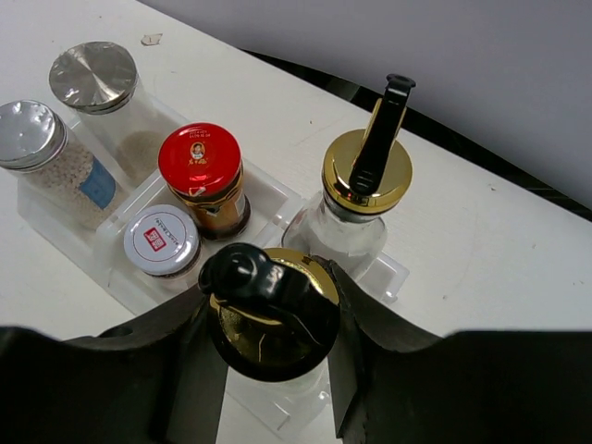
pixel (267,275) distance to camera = 0.10 m
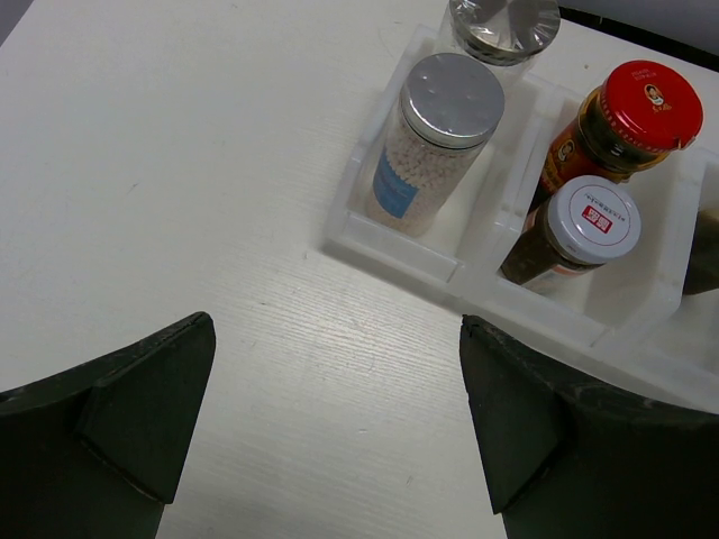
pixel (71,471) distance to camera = 0.08 m
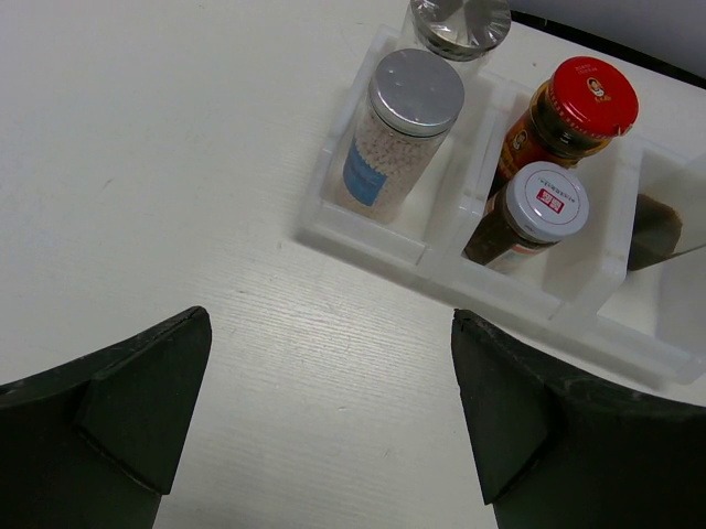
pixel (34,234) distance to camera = 0.34 m
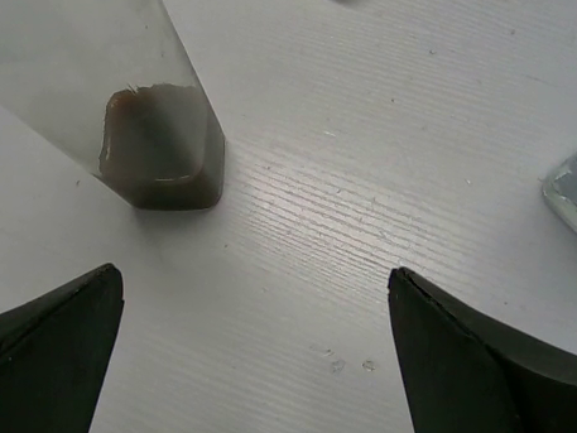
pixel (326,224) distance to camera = 0.26 m
